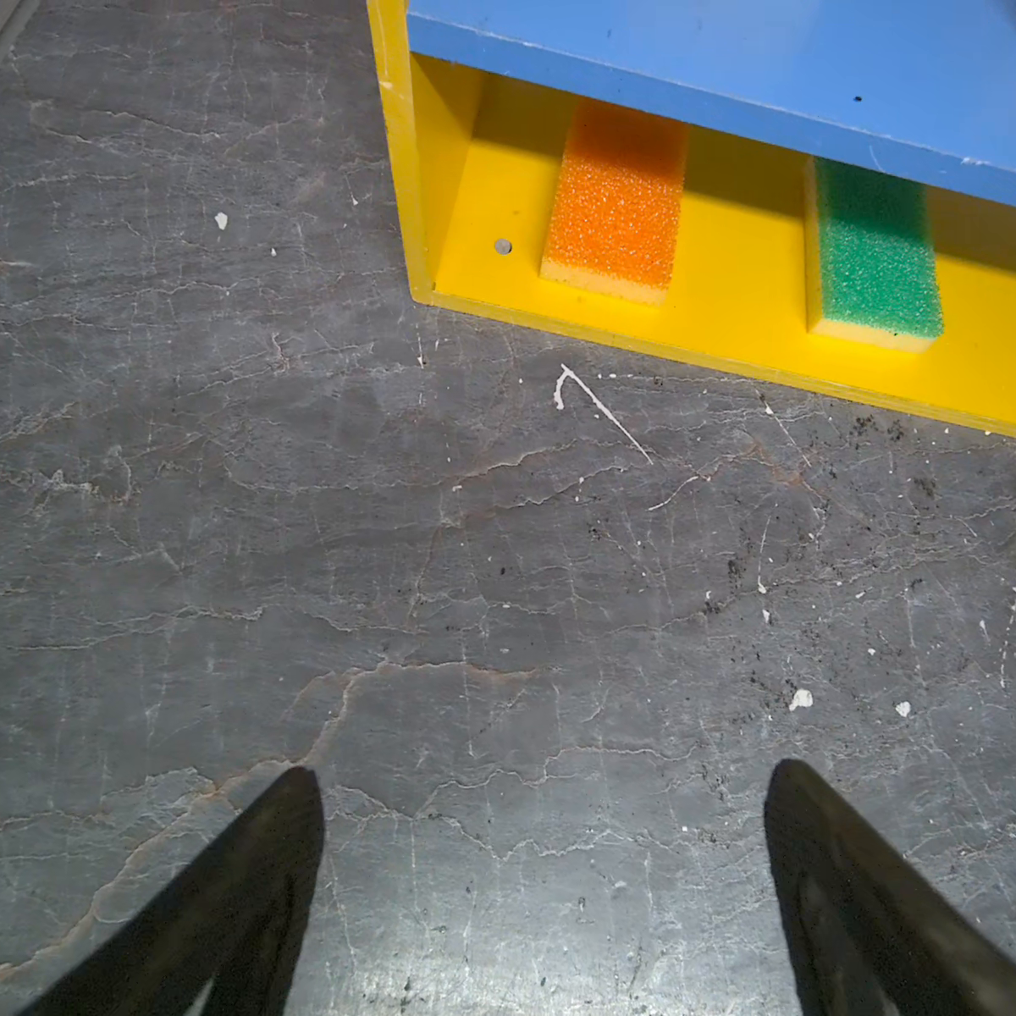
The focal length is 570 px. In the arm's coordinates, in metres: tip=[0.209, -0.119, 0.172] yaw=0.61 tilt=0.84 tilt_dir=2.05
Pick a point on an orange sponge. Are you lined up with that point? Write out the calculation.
Orange sponge: at (618, 199)
Spot straight below the gripper: (488, 755)
Error right in the picture ≈ 0.060 m
Error up in the picture ≈ 0.259 m
Picture right, in the arm's axes = (cos(yaw), sin(yaw)) = (cos(0.61), sin(0.61)) = (0.820, 0.573)
Picture up, in the arm's axes = (-sin(yaw), cos(yaw)) = (-0.573, 0.820)
Move = error right * picture right + error up * picture up = 0.060 * (0.820, 0.573) + 0.259 * (-0.573, 0.820) = (-0.099, 0.247) m
Target = tip + move = (0.209, -0.119) + (-0.099, 0.247) = (0.110, 0.128) m
Distance to move = sqrt((-0.099)^2 + 0.247^2) = 0.266 m
Lined up (within 0.02 m)? 0.266 >= 0.02, so no
